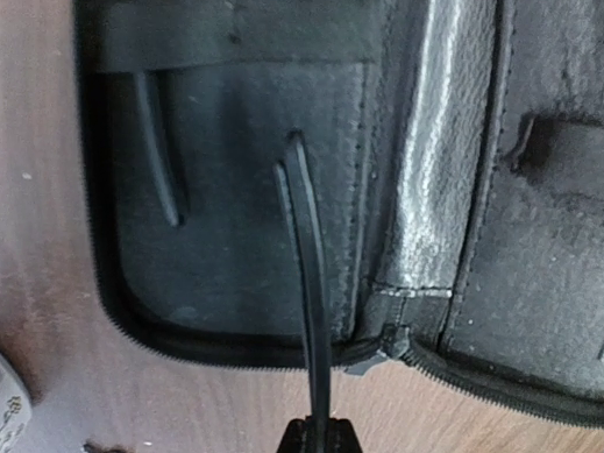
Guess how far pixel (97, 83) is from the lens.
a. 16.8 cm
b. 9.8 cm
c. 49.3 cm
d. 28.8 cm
b
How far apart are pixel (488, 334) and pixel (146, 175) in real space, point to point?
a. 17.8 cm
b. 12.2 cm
b
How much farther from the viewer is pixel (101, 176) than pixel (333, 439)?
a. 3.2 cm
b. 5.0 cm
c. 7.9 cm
a
